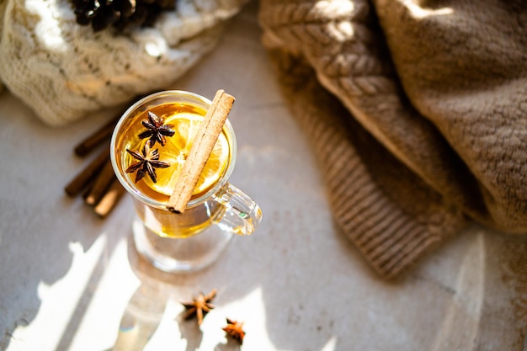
Would you mind estimating how wide the star anise at 146,163 is?
roughly 1.1 in
Hey, how wide's the glass mug?
roughly 3.0 in
Depth of the star anise at 146,163 from the viewer?
roughly 17.6 in
Determine whether the lemon slice at 182,152 is wider than 5 in. (Y/N)
N
In this image, is the glass rim narrower than 6 in? (Y/N)
Y
